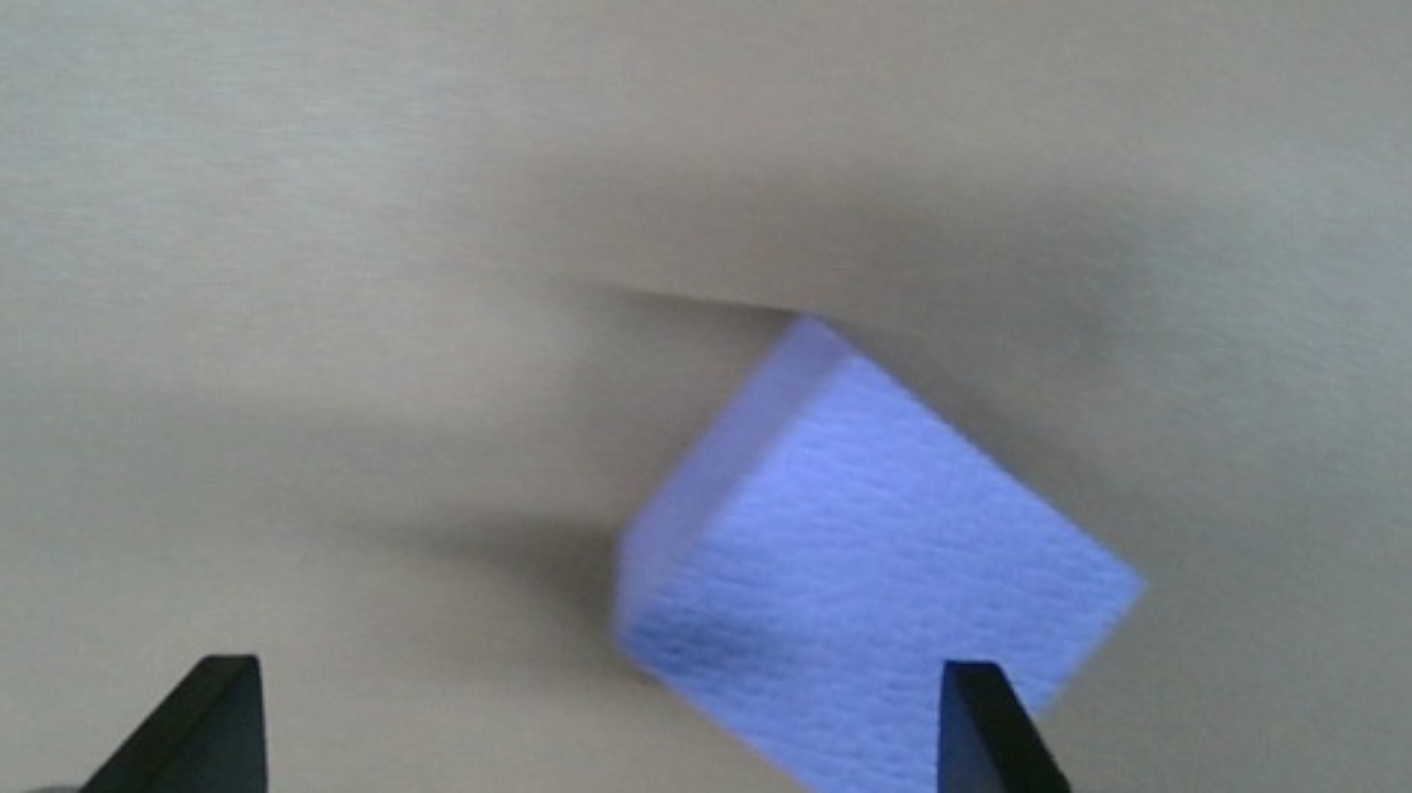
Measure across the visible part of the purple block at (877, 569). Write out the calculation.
Physical size ≈ 5.8 cm
Opposite edges: (742, 739), (974, 449)
Size in the image = √((974 − 742)² + (739 − 449)²) = 371 px
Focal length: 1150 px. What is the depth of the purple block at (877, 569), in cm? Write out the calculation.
Depth = focal length × physical size / size in the image = 1150 × 5.8 / 371 = 18.0 cm
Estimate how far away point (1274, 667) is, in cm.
24.3
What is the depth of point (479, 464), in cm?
23.4
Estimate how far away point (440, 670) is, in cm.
23.7
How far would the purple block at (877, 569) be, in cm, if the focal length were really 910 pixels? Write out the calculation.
Depth = focal length × physical size / size in the image = 910 × 5.8 / 371 = 14.2 cm
